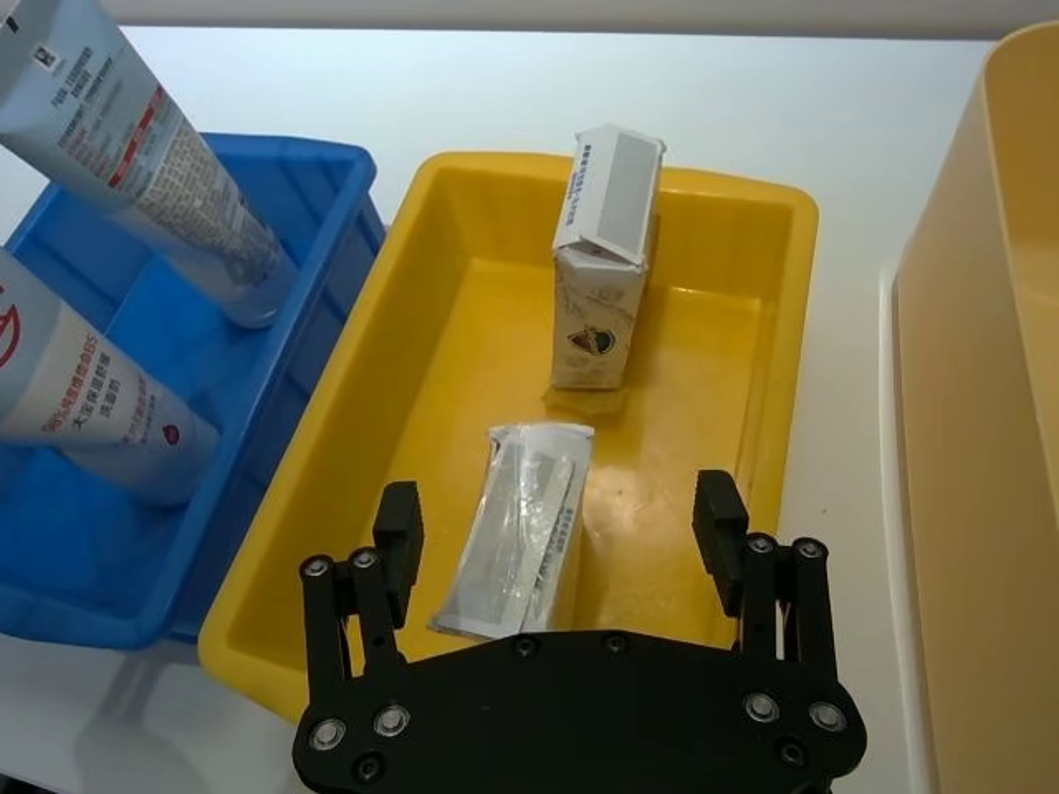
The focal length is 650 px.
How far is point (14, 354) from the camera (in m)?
0.218
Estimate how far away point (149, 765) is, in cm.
27.2
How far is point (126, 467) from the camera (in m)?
0.277
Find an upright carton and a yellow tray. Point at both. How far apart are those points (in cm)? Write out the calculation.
Upright carton: at (599, 282), depth ≈ 23.1 cm
Yellow tray: at (778, 331), depth ≈ 24.3 cm
Difference in the image plane ≈ 7.0 cm
Depth difference = 24.3 - 23.1 = 1.2 cm
Distance = √(difference in the image plane² + depth difference²) = √(7.0² + 1.2²) = 7.1 cm
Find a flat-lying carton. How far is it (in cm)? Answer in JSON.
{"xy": [517, 536], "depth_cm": 18.6}
